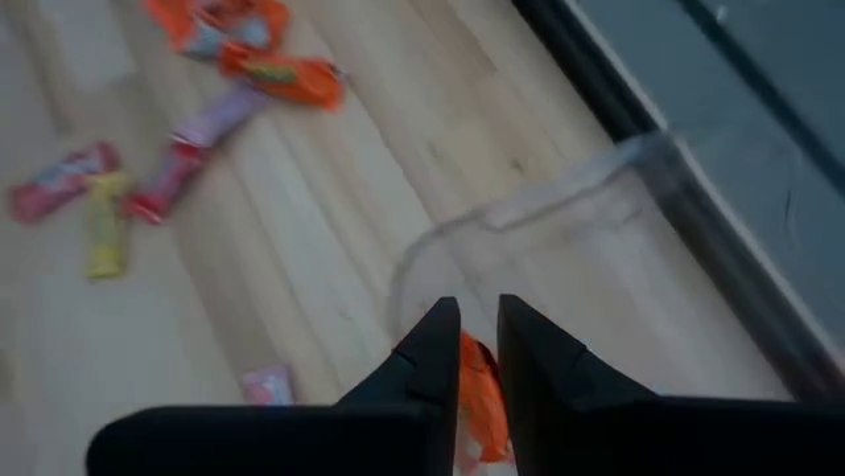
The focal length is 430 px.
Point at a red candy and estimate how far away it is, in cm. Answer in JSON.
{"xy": [57, 185], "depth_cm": 25.8}
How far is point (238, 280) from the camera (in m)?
0.254
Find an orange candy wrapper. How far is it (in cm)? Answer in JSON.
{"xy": [482, 427], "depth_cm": 20.8}
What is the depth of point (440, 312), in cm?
9.5
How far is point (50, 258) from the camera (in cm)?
25.7
